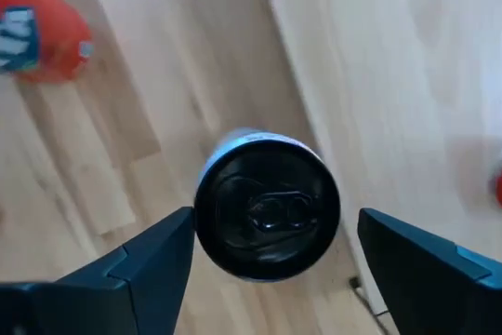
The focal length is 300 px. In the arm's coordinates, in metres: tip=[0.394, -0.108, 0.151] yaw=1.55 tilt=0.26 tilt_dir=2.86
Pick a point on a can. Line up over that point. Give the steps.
Can: pixel (267, 204)
Spot straight below the gripper: (283, 217)
Error right in the picture ≈ -0.006 m
Error up in the picture ≈ 0.005 m
Picture right, in the arm's axes = (cos(yaw), sin(yaw)) = (cos(1.55), sin(1.55)) = (0.021, 1.000)
Picture up, in the arm's axes = (-sin(yaw), cos(yaw)) = (-1.000, 0.021)
Move = error right * picture right + error up * picture up = -0.006 * (0.021, 1.000) + 0.005 * (-1.000, 0.021) = (-0.005, -0.006) m
New position = tip + move = (0.394, -0.108) + (-0.005, -0.006) = (0.389, -0.114) m
Length of the move = sqrt((-0.005)^2 + (-0.006)^2) = 0.008 m
Already lined up (within 0.02 m)? 0.008 < 0.02, so yes
